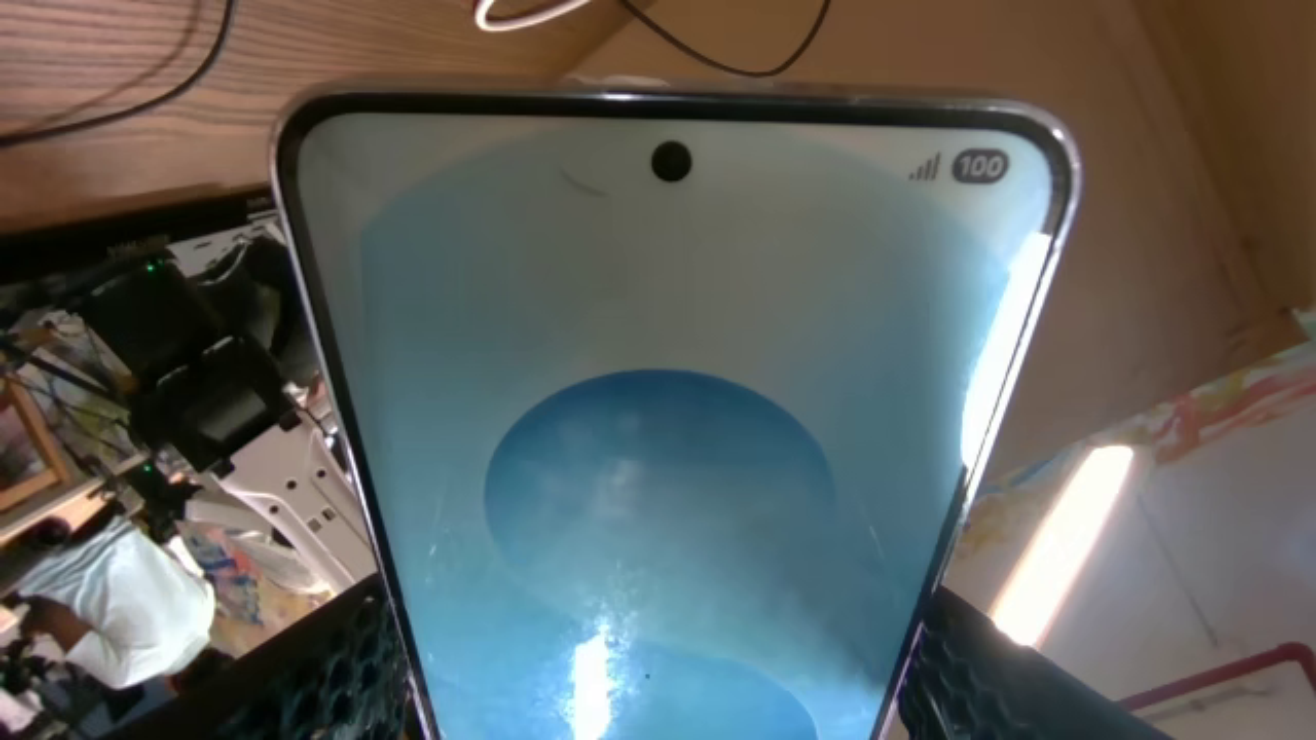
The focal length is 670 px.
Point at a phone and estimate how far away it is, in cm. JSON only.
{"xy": [673, 299], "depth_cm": 6.6}
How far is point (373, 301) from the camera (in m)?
0.067
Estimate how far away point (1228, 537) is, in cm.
245.9
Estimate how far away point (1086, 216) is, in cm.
77.1
